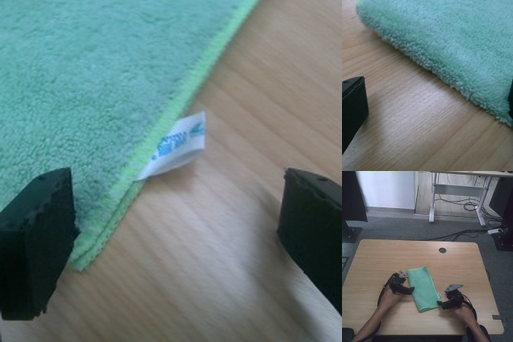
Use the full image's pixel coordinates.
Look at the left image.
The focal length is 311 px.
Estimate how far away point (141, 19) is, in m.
0.13
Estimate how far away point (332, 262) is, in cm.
7.0
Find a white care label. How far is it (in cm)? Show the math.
Location: (173, 145)
Edge pixels: (148, 177), (206, 119)
Size in pixels = √((206 - 148)² + (177 - 119)²) = 82 px
True size ≈ 2.6 cm
Distance = focal length · true size / size in pixels = 311 · 2.6 / 82 = 9.9 cm
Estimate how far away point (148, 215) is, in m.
0.11
